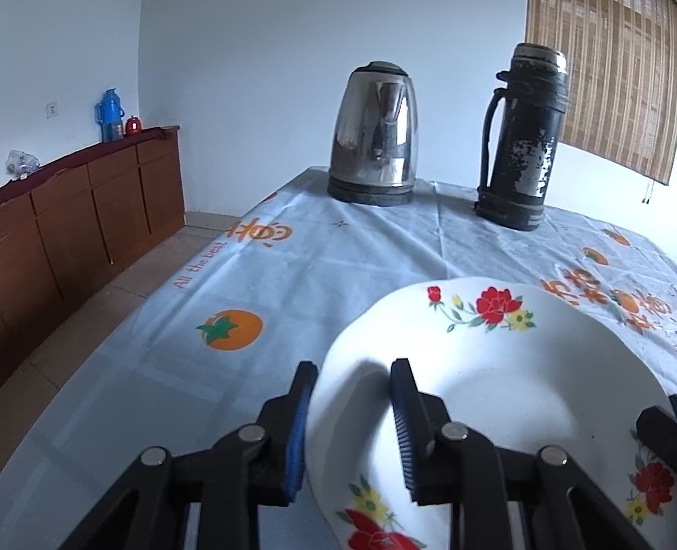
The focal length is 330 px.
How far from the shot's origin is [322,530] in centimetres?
13.6

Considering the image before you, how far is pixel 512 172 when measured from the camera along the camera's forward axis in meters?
0.476

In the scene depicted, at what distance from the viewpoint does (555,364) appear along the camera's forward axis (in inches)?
5.68

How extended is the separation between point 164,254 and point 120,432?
6.812 feet

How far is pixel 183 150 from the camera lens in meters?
2.072

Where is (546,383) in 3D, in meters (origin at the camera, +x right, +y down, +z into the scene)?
(0.108, 0.056, 0.141)

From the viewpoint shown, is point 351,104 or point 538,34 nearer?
point 351,104

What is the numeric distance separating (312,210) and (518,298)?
15.60 inches

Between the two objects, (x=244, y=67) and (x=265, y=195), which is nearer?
(x=244, y=67)

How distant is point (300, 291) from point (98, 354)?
204mm

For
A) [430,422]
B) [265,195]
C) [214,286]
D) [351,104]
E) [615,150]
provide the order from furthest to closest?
[265,195] → [615,150] → [351,104] → [214,286] → [430,422]

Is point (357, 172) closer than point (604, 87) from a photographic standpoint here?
Yes

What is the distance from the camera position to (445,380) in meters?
0.141

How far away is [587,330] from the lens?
14.2 cm

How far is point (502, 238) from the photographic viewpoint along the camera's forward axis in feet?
1.524

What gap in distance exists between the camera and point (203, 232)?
7.414ft

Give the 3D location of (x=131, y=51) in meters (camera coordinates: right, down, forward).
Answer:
(-1.558, -1.667, 1.677)

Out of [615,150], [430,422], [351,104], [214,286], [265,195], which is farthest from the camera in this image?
[265,195]

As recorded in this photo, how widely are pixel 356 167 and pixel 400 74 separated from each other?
0.179 metres

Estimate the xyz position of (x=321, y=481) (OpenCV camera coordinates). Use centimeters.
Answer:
(-0.6, 6.0, 8.3)

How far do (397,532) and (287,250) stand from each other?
34.4 centimetres

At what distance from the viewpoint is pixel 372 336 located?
130 mm

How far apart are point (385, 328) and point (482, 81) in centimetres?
178.8
